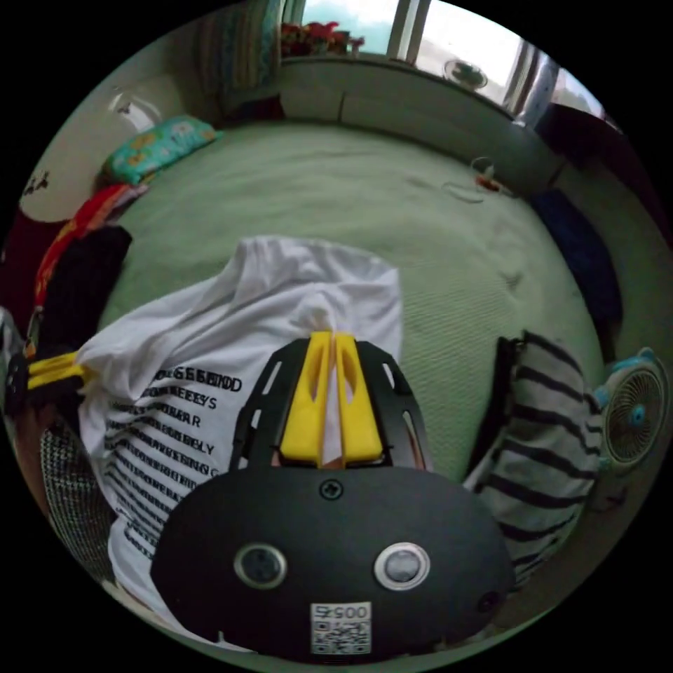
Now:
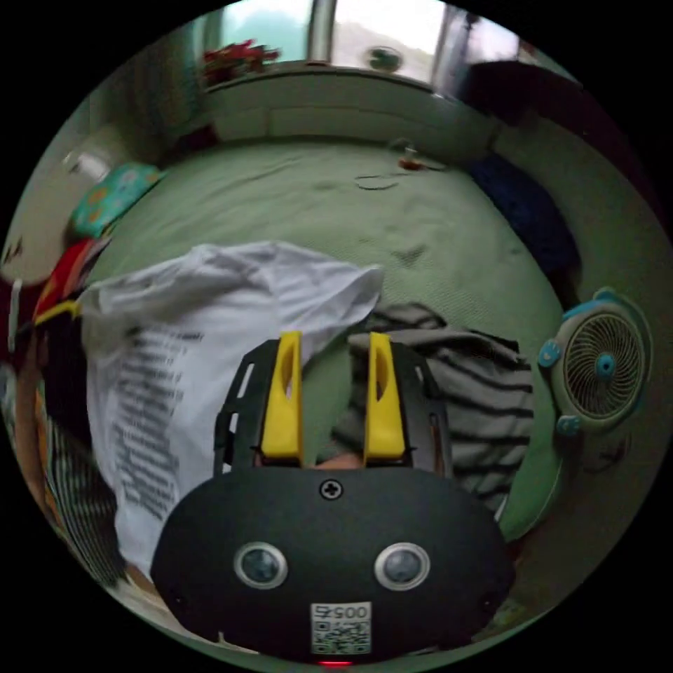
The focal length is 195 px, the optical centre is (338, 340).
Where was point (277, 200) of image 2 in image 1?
[370, 181]
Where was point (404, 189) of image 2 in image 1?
[489, 208]
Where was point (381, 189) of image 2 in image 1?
[471, 202]
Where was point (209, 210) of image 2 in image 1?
[287, 172]
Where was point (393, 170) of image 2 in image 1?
[472, 185]
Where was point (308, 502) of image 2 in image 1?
on the gripper
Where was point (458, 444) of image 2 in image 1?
[572, 478]
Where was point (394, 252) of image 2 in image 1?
[498, 272]
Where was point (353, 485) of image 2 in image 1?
on the gripper
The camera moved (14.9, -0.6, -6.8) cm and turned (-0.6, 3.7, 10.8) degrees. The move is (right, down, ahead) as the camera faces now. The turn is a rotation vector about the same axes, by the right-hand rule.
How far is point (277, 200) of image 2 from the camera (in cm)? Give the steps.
Match in image 1: (370, 181)
Lens distortion: too large to triangulate
Estimated depth ≈ 44.3 cm
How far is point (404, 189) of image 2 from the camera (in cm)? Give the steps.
Match in image 1: (489, 208)
Lens distortion: too large to triangulate
Estimated depth ≈ 51.6 cm
